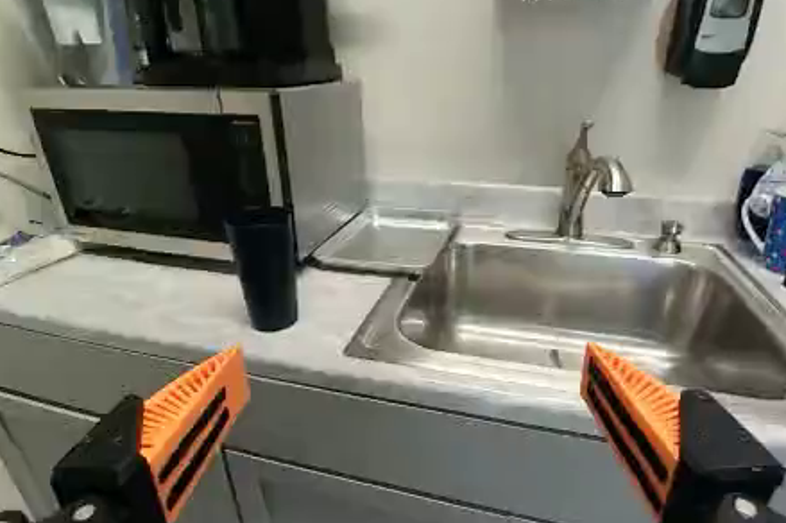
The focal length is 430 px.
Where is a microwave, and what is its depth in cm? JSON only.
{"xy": [160, 169], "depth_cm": 73.1}
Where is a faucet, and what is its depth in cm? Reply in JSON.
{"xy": [575, 203], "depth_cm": 86.2}
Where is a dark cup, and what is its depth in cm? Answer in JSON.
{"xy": [264, 273], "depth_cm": 58.6}
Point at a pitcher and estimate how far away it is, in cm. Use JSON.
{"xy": [68, 0], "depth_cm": 69.8}
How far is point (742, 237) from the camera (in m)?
0.877
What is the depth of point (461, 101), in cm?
97.7
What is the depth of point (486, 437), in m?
0.528
